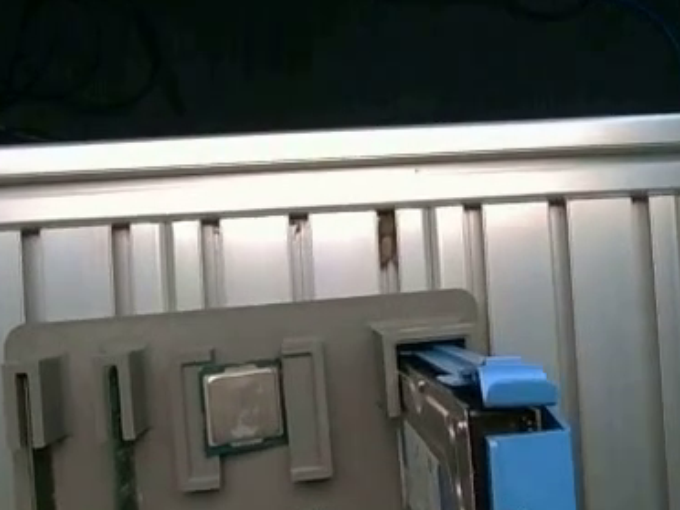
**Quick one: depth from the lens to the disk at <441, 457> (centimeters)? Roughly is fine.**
The disk at <441, 457> sits about 20 centimeters away.

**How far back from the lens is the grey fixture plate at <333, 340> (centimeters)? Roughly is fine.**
32 centimeters or so.

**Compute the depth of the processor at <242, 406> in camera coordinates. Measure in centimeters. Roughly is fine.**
About 31 centimeters.

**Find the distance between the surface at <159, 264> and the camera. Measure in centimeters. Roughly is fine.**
Roughly 33 centimeters.

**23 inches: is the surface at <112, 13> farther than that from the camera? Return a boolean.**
True

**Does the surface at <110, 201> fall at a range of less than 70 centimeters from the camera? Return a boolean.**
True

